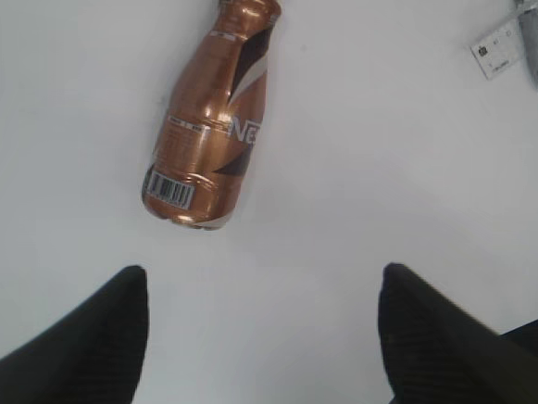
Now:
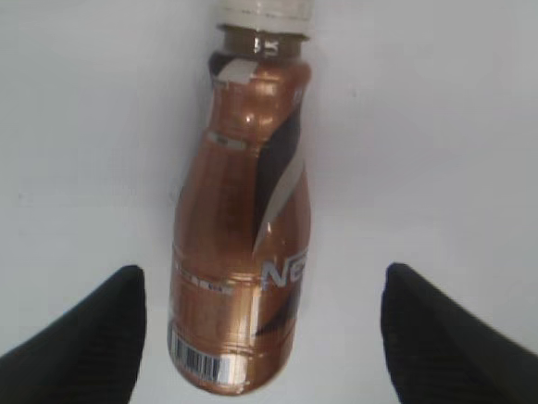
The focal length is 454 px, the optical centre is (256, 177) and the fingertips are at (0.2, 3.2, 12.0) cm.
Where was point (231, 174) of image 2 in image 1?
[222, 54]
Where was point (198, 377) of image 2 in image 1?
[166, 203]
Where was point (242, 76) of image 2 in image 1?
out of view
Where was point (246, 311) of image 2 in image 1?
[213, 149]
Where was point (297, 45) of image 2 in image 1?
out of view
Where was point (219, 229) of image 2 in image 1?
[208, 86]
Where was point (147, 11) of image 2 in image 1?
out of view
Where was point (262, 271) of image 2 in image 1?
[230, 122]
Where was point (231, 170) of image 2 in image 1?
[222, 51]
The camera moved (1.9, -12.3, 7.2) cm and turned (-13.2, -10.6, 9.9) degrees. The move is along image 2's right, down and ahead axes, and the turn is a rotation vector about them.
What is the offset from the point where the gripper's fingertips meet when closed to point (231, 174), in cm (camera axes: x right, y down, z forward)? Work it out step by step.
Match in image 1: (222, 54)
Lens distortion: small
Corrected for the turn = (222, 54) rotated by (13.2, 10.6, -9.9) degrees = (275, -66)
Shift in y = -66 − 174 = -240 px
Pixels from centre = -66 − 177 = -243 px
Depth = (focal length × move down − pixels from centre × move ahead) ÷ shift = (454 × (-12.3) − (-243) × 7.2) ÷ (-240) = (-5584.2 − (-1749.6)) ÷ (-240) = -3834.6 ÷ (-240) = 16.0 cm
Right of the camera = (x − centre x) × depth ÷ focal length = (231 − 256) × 16.0 ÷ 454 = -0.9 cm
Down from the camera = (y − centre y) × depth ÷ focal length = (174 − 177) × 16.0 ÷ 454 = -0.1 cm
From the fingertips = (right, down, depth) − fingertips = (-0.9, -0.1, 16.0) − (0.2, 3.2, 12.0) = (-1.1, -3.3, 4.0) cm
Between the fingers? no
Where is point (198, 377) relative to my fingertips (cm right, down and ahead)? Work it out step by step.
Match in image 1: (166, 203)
Lens distortion: small
Corrected for the turn = (166, 203) rotated by (13.2, 10.6, -9.9) degrees = (247, 106)
Shift in y = 106 − 377 = -271 px
Pixels from centre = 106 − 177 = -71 px
Depth = (focal length × move down − pixels from centre × move ahead) ÷ shift = (454 × (-12.3) − (-71) × 7.2) ÷ (-271) = (-5584.2 − (-511.2)) ÷ (-271) = -5073 ÷ (-271) = 18.7 cm
Right of the camera = (x − centre x) × depth ÷ focal length = (198 − 256) × 18.7 ÷ 454 = -2.4 cm
Down from the camera = (y − centre y) × depth ÷ focal length = (377 − 177) × 18.7 ÷ 454 = 8.2 cm
From the fingertips = (right, down, depth) − fingertips = (-2.4, 8.2, 18.7) − (0.2, 3.2, 12.0) = (-2.6, 5.0, 6.7) cm
Between the fingers? no
